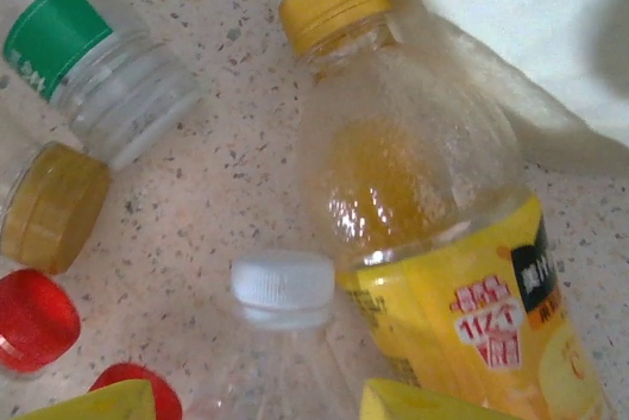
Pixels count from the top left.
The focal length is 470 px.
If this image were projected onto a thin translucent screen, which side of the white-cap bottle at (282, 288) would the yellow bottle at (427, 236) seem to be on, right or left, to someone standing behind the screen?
left
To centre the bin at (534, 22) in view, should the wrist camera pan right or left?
right
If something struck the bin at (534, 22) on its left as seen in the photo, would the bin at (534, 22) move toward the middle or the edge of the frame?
the edge
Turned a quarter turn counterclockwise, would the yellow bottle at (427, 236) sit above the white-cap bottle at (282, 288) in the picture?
yes
